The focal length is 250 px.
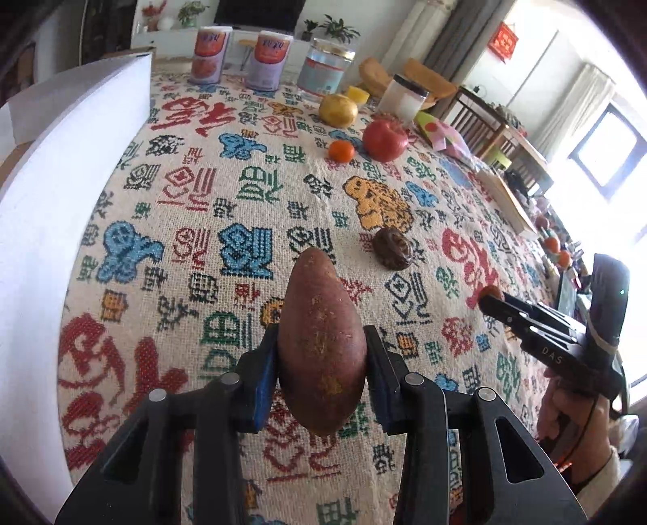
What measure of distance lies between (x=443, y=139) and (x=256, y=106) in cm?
39.9

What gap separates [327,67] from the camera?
345 mm

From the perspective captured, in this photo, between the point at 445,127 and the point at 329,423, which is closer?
the point at 329,423

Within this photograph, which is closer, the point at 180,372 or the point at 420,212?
the point at 180,372

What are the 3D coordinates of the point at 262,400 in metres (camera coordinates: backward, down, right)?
(-0.070, 0.042, -0.018)

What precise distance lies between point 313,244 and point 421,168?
0.995ft

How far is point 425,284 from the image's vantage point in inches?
9.43

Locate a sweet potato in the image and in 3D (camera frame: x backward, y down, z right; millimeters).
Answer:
(320, 339), at (-90, 26, 0)

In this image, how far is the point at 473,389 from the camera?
189mm

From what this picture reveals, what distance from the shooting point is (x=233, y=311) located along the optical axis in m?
0.162

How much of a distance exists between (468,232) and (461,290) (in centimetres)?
13.0

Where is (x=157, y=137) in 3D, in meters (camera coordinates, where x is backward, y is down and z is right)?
(-0.225, -0.158, -0.197)

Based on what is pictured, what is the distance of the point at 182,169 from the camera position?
21.1 cm

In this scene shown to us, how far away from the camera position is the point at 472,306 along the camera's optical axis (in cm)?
24.9

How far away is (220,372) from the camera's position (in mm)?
137

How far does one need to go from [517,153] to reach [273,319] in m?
3.630

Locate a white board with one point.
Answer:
(61, 209)

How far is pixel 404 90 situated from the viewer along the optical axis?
1.296 ft
